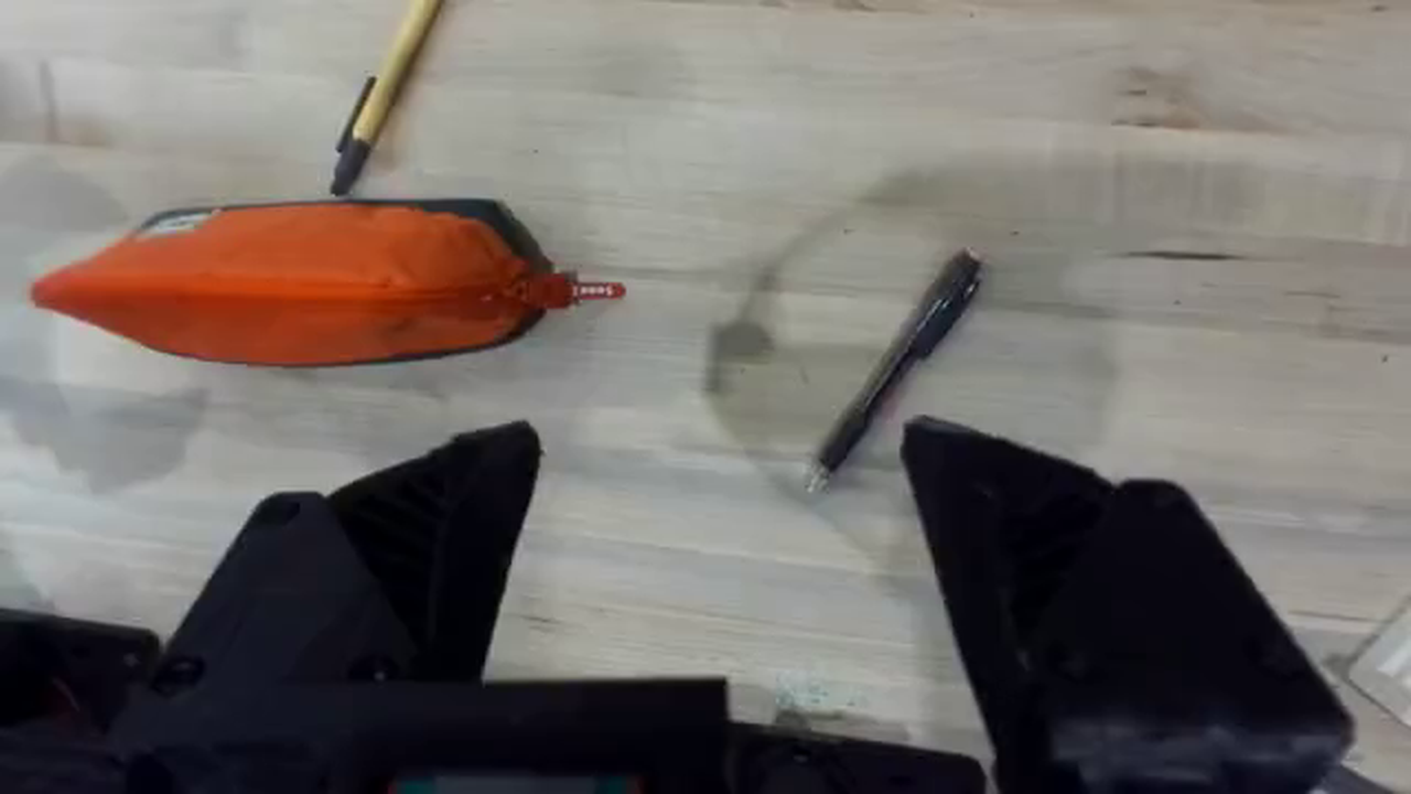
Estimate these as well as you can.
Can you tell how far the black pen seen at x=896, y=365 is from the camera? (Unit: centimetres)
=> 40.5 centimetres
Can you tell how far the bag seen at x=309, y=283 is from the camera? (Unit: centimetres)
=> 36.1 centimetres
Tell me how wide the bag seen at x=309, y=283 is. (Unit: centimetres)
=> 8.1 centimetres
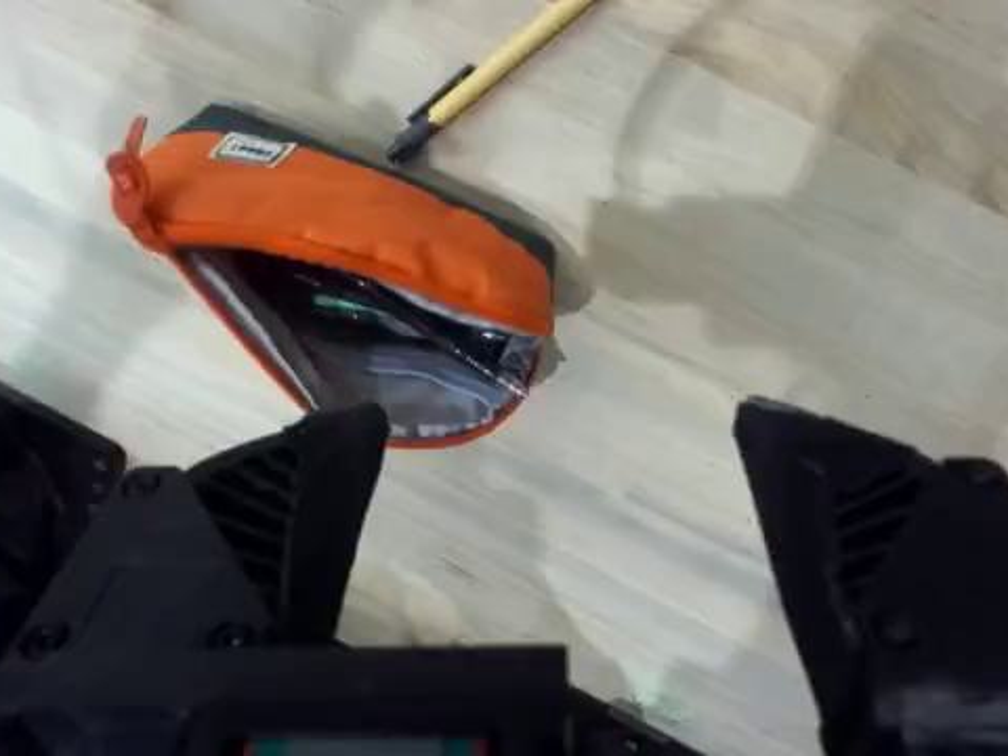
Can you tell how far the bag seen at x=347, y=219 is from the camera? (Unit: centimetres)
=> 33.2 centimetres
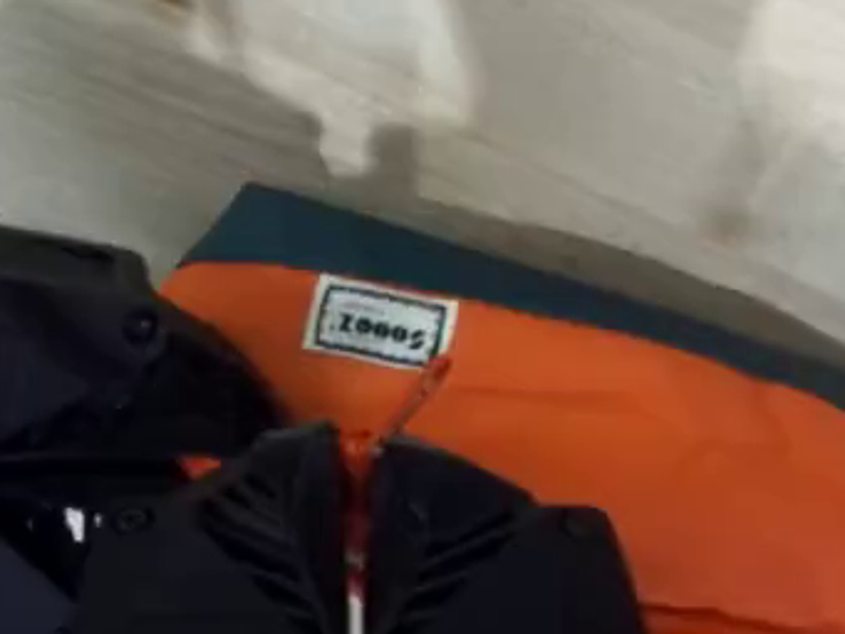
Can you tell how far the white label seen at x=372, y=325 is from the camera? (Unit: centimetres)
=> 23.4 centimetres
